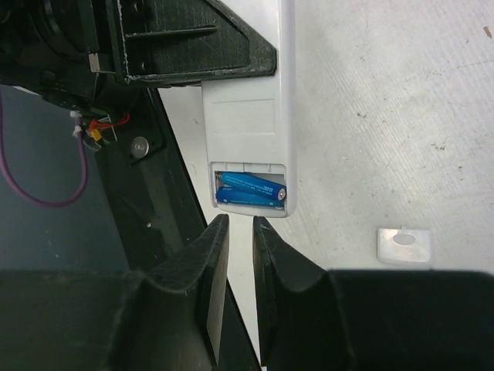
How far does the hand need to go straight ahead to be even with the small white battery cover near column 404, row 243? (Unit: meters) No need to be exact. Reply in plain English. Projected onto the approach axis, the distance from the fingertips to the small white battery cover near column 404, row 243 comes to 0.07 meters.
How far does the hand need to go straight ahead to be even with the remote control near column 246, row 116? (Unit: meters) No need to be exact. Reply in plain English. Projected onto the approach axis, the distance from the fingertips to the remote control near column 246, row 116 comes to 0.05 meters.
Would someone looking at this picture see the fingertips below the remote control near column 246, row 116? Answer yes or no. Yes.
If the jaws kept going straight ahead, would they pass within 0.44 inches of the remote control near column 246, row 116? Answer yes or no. no
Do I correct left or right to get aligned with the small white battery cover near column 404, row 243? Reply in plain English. To reach the small white battery cover near column 404, row 243, the hand has to go right.
